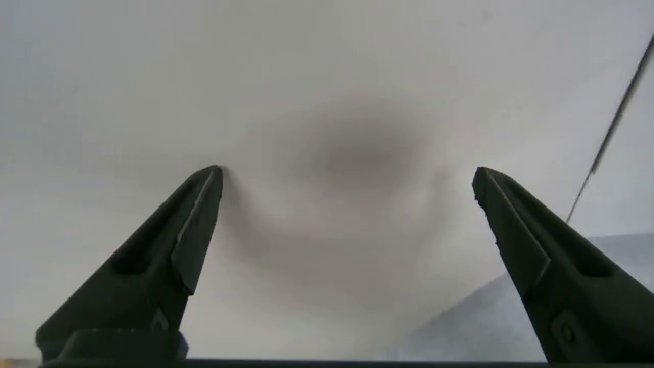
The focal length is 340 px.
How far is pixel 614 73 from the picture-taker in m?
0.202

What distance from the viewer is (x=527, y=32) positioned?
0.177m

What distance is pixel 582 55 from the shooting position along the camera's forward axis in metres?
0.191

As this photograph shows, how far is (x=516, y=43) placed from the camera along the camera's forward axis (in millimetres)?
181

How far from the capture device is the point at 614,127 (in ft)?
0.782

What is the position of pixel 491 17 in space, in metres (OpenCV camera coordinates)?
(0.085, -0.084, 0.170)

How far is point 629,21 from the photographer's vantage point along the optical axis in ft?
0.574

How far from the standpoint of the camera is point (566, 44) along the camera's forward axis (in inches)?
7.24

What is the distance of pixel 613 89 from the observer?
212 millimetres

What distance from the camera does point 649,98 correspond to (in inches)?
8.55
